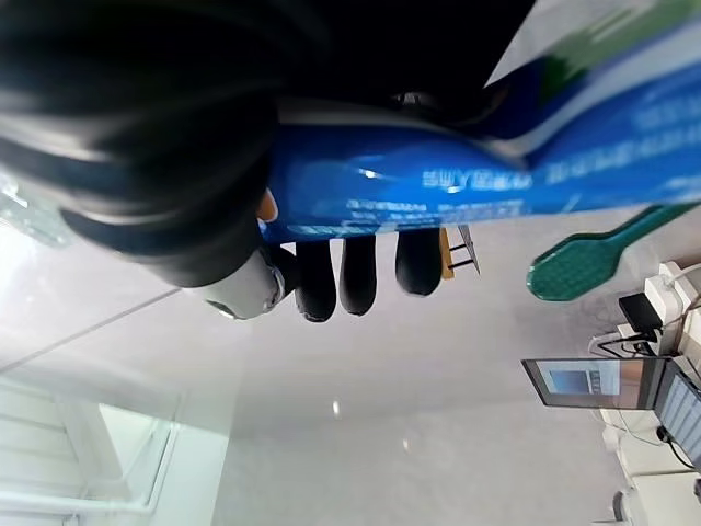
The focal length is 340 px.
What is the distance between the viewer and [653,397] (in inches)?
29.28

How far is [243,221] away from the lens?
0.073 meters

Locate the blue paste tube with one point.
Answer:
(459,176)

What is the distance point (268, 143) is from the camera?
0.065m

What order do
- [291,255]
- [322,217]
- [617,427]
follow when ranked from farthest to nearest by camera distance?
[617,427] → [291,255] → [322,217]

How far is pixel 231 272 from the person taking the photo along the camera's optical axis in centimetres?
8.8

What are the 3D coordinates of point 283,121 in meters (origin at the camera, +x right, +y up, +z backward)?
(-0.010, 0.032, -0.069)

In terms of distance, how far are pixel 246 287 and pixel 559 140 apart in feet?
0.258

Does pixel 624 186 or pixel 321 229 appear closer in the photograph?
pixel 624 186

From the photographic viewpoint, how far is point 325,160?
70mm

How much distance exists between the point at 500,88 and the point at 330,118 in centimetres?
3.6

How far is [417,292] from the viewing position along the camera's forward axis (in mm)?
138

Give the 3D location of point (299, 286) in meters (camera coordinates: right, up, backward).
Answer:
(-0.014, -0.003, -0.139)

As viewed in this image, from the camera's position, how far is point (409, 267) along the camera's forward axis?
0.134 meters

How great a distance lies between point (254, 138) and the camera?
61 millimetres

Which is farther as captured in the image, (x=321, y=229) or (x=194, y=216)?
(x=321, y=229)

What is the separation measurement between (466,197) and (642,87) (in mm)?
29
